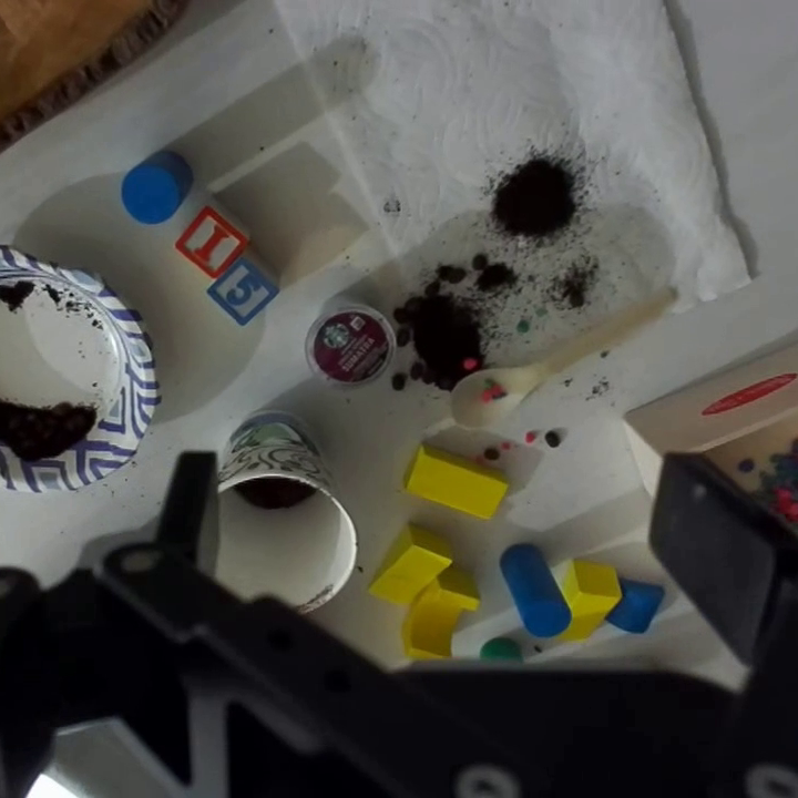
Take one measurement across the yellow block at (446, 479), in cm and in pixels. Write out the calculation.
Actual size ≈ 6.3 cm
Opposite edges: (410, 466), (501, 499)
Apparent size = √((501 − 410)² + (499 − 466)²) = 97 px
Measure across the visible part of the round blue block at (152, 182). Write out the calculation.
Actual size ≈ 2.8 cm
Opposite edges: (136, 166), (178, 208)
Apparent size = √((178 − 136)² + (208 − 166)²) = 59 px
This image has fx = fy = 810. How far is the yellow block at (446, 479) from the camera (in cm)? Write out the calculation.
Depth = focal length × actual size / apparent size = 810 × 6.3 / 97 = 52.6 cm
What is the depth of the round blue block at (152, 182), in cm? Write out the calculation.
Depth = focal length × actual size / apparent size = 810 × 2.8 / 59 = 38.4 cm
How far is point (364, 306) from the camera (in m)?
0.438
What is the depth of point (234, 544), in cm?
47.0
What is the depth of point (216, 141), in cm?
44.7
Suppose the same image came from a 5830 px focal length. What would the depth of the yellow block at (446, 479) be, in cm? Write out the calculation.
Depth = focal length × actual size / apparent size = 5830 × 6.3 / 97 = 378.6 cm
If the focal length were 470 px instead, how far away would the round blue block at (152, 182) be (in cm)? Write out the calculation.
Depth = focal length × actual size / apparent size = 470 × 2.8 / 59 = 22.3 cm
